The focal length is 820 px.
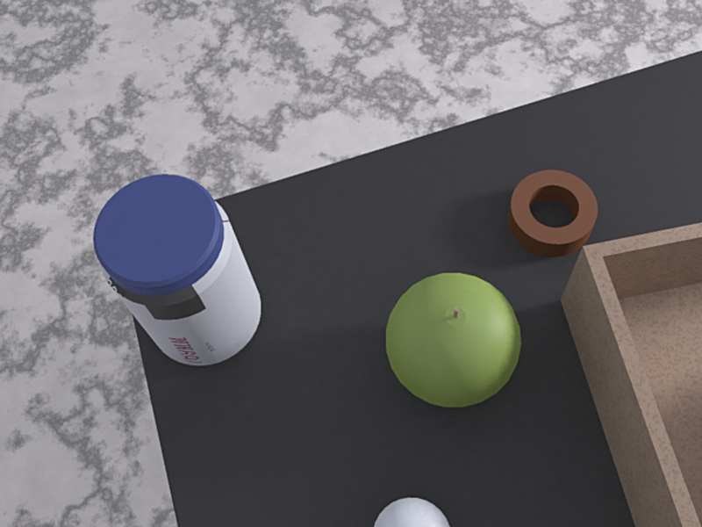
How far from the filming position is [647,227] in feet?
1.77

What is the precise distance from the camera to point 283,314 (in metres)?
0.53

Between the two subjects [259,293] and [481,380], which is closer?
[481,380]

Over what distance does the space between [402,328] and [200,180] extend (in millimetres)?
1099

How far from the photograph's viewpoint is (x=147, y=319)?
44.9 centimetres

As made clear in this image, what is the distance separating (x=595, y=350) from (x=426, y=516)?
0.445 feet

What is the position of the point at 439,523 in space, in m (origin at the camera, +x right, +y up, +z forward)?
(0.047, -0.137, 0.432)

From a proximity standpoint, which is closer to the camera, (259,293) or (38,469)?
(259,293)

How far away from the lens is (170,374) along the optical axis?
1.694ft

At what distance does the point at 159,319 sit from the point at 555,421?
0.783 ft

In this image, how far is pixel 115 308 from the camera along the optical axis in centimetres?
139.2

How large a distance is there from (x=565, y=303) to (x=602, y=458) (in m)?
0.10

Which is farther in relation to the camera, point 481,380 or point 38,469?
point 38,469

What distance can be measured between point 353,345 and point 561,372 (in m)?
0.13

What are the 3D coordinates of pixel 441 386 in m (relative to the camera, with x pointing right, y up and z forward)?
(0.050, -0.067, 0.447)

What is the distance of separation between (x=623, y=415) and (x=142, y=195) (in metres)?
0.28

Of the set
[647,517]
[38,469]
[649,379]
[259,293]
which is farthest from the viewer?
[38,469]

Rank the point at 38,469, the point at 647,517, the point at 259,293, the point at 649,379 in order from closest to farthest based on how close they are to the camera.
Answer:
the point at 647,517 → the point at 649,379 → the point at 259,293 → the point at 38,469

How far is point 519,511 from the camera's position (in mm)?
466

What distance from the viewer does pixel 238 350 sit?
20.16 inches

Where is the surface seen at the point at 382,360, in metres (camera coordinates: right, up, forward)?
(0.019, -0.061, 0.511)

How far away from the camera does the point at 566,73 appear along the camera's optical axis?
154.7 centimetres

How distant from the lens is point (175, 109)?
156.9 cm
